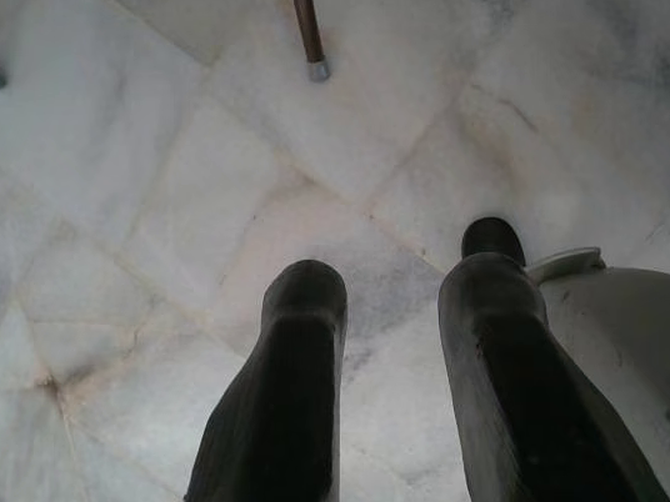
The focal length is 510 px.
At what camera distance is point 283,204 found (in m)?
0.61

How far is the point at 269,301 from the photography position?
9.0 centimetres

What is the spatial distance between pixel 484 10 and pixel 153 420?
0.63 m

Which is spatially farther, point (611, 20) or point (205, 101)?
point (205, 101)

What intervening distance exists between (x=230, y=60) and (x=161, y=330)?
1.114ft

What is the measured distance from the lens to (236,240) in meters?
0.63

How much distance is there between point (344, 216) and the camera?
1.968 feet

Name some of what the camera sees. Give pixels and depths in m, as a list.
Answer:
- floor (141, 152): 0.641 m

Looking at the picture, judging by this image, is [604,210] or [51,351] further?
[51,351]

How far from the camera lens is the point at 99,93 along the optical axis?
64.6 cm

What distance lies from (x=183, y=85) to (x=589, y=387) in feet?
2.09

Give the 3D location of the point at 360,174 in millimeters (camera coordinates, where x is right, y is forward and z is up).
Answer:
(30, 593, 88)

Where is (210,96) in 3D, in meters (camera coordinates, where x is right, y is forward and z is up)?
(-0.147, 0.619, 0.182)

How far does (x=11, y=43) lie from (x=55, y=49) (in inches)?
2.39

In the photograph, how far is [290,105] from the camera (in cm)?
60.2

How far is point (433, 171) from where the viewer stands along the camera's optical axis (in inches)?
22.77

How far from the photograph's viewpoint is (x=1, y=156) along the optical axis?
681 mm
